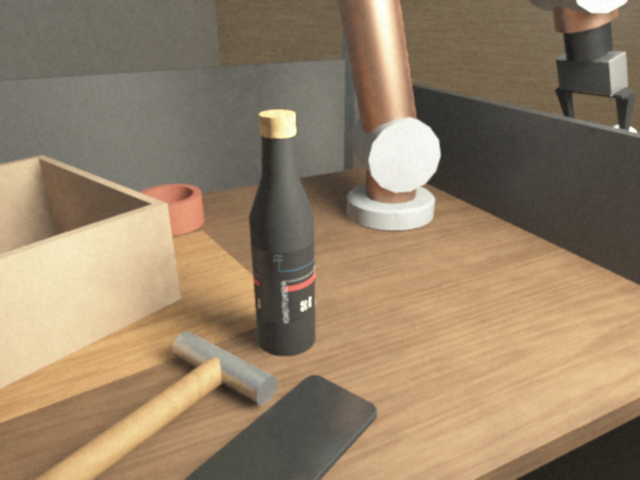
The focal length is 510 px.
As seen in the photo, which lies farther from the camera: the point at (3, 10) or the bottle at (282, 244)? the point at (3, 10)
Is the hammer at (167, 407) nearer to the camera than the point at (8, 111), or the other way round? the hammer at (167, 407)
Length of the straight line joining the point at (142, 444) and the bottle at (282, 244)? 197 millimetres
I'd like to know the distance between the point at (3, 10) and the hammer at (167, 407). 3068 millimetres
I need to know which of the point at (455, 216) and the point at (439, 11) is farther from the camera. the point at (439, 11)
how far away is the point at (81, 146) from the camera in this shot 1000 millimetres
